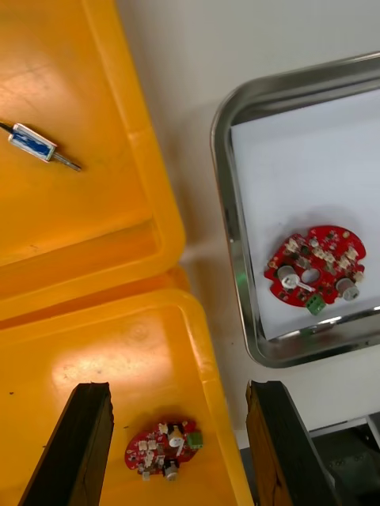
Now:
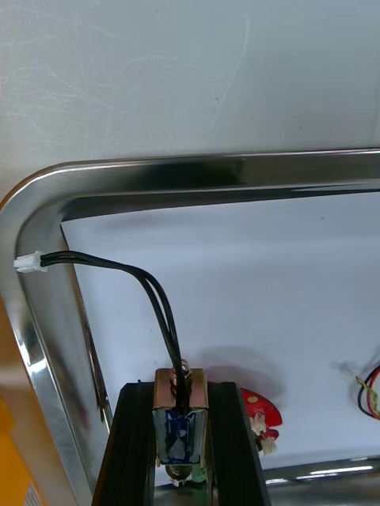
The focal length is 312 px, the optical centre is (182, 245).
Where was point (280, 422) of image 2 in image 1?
[364, 254]
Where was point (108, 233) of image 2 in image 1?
[254, 133]
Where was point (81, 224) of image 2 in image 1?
[240, 129]
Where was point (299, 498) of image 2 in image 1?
out of view
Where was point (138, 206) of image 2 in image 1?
[271, 113]
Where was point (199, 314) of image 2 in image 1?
[305, 183]
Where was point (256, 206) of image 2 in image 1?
[334, 105]
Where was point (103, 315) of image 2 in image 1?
[249, 191]
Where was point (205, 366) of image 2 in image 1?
[311, 223]
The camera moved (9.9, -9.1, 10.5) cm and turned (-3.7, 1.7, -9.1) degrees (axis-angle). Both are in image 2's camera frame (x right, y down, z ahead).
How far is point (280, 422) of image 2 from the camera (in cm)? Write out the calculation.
Match in image 1: (364, 254)
Lens distortion: small
Without the rotation = (364, 254) rotated by (3.7, -1.7, 9.1) degrees = (349, 261)
Shift in y = 261 − 422 = -161 px
Pixels from centre = 261 − 245 = 16 px
Depth = (focal length × move down − pixels from centre × move ahead) / shift = (312 × (-9.1) − 16 × 10.5) / (-161) = (-2839.2 − 168) / (-161) = -3007.2 / (-161) = 18.7 cm
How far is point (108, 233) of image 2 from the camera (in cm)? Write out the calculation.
Match in image 1: (254, 133)
Lens distortion: small
Without the rotation = (254, 133) rotated by (3.7, -1.7, 9.1) degrees = (265, 123)
Shift in x = 265 − 108 = 157 px
Pixels from centre = 265 − 182 = 83 px
Depth = (focal length × move right − pixels from centre × move ahead) / shift = (312 × 9.9 − 83 × 10.5) / 157 = (3088.8 − 871.5) / 157 = 2217.3 / 157 = 14.1 cm
